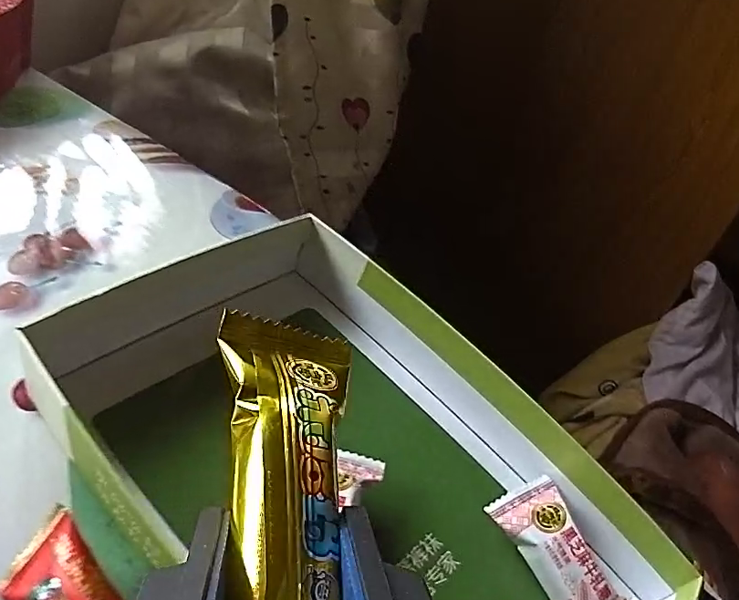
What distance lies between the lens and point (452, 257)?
3.257 ft

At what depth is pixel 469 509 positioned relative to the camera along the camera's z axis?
0.210m

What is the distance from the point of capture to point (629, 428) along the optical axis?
713 mm

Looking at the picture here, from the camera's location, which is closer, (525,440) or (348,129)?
(525,440)

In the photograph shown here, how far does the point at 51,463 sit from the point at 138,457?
32 mm

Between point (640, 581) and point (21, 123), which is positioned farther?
point (21, 123)

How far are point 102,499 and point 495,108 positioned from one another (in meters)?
0.827

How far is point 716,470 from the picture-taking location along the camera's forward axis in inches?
25.52

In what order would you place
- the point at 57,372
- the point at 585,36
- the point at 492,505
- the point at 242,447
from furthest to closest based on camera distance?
the point at 585,36
the point at 492,505
the point at 57,372
the point at 242,447

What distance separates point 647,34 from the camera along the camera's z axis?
681 mm

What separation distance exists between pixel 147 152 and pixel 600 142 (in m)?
0.694

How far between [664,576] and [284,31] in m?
0.591

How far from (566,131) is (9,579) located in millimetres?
869

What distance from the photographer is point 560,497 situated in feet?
0.683

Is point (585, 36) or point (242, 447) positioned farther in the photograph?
point (585, 36)

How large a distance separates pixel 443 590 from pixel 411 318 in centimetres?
11.4

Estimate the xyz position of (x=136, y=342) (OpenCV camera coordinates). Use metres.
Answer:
(-0.093, 0.016, 0.212)

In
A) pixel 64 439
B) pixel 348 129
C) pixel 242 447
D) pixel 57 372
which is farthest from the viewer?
pixel 348 129

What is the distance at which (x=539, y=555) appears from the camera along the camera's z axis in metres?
0.190

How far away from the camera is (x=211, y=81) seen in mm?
572

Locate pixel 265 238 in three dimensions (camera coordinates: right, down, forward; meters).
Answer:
(-0.045, -0.028, 0.244)

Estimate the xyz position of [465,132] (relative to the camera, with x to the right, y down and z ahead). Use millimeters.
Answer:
(161, -273, 879)

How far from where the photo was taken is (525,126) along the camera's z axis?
833 mm
